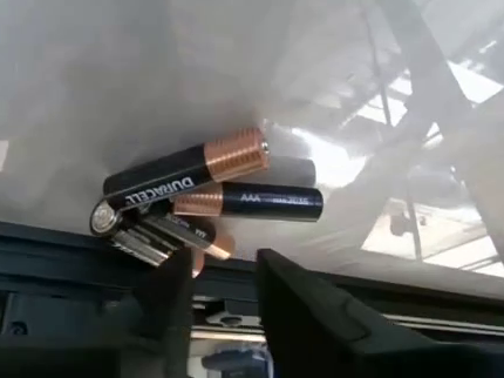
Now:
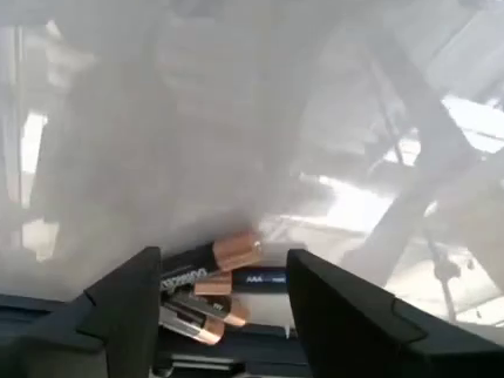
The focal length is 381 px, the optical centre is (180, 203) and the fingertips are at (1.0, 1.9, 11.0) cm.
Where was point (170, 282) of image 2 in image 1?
[144, 195]
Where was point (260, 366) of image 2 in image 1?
[241, 305]
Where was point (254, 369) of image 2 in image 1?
[234, 308]
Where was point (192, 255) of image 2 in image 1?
[174, 160]
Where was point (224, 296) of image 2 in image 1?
[210, 218]
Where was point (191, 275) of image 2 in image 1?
[173, 186]
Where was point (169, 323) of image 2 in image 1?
[139, 251]
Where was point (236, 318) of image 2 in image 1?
[219, 249]
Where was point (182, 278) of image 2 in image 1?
[160, 190]
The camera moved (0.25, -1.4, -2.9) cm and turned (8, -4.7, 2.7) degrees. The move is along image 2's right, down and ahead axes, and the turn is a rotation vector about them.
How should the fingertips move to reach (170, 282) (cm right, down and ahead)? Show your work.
In image 1: (144, 195)
Lens distortion: small
Corrected for the turn = (144, 195) rotated by (-8, 4.7, -2.7) degrees = (176, 249)
Disparity in y = 249 - 282 = -33 px
Pixels from centre = 249 - 203 = 46 px
Depth = (focal length * move down - pixels from centre * move ahead) / disparity = (381 * (-1.4) - 46 * (-2.9)) / (-33) = (-533.4 - (-133.4)) / (-33) = -400 / (-33) = 12.1 cm
Right of the camera = (x - centre x) * depth / focal length = (170 - 180) * 12.1 / 381 = -0.3 cm
Down from the camera = (y - centre y) * depth / focal length = (282 - 203) * 12.1 / 381 = 2.5 cm
From the fingertips = (right, down, depth) - fingertips = (-0.3, 2.5, 12.1) - (1.0, 1.9, 11.0) = (-1.3, 0.6, 1.1) cm
Would closing now pinch that exact spot? maybe
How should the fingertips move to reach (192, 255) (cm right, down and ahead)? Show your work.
In image 1: (174, 160)
Lens distortion: small
Corrected for the turn = (174, 160) rotated by (-8, 4.7, -2.7) degrees = (205, 213)
Disparity in y = 213 - 255 = -42 px
Pixels from centre = 213 - 203 = 10 px
Depth = (focal length * move down - pixels from centre * move ahead) / disparity = (381 * (-1.4) - 10 * (-2.9)) / (-42) = (-533.4 - (-29)) / (-42) = -504.4 / (-42) = 12.0 cm
Right of the camera = (x - centre x) * depth / focal length = (192 - 180) * 12.0 / 381 = 0.4 cm
Down from the camera = (y - centre y) * depth / focal length = (255 - 203) * 12.0 / 381 = 1.6 cm
From the fingertips = (right, down, depth) - fingertips = (0.4, 1.6, 12.0) - (1.0, 1.9, 11.0) = (-0.6, -0.3, 1.0) cm
Would closing now pinch that exact spot? maybe
